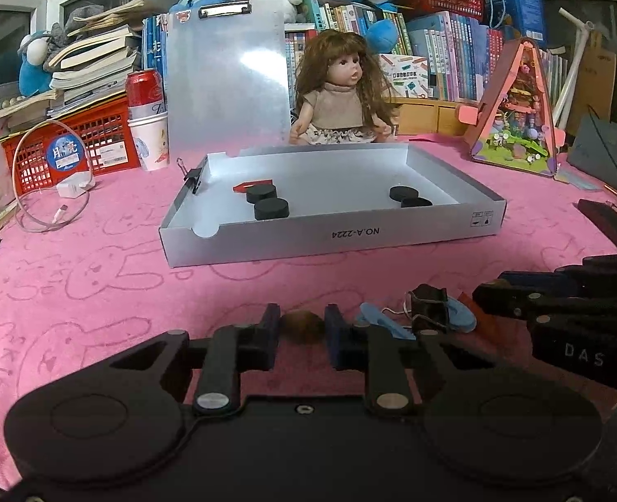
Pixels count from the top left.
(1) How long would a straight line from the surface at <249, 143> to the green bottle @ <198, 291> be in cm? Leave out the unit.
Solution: green bottle not found
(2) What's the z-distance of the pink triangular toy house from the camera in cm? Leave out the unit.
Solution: 41.2
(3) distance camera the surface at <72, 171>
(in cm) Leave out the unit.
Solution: 49.4
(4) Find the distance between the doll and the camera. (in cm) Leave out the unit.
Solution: 49.2
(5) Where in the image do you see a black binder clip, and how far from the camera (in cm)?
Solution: <429, 304>, 15.9 cm
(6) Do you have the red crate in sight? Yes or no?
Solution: yes
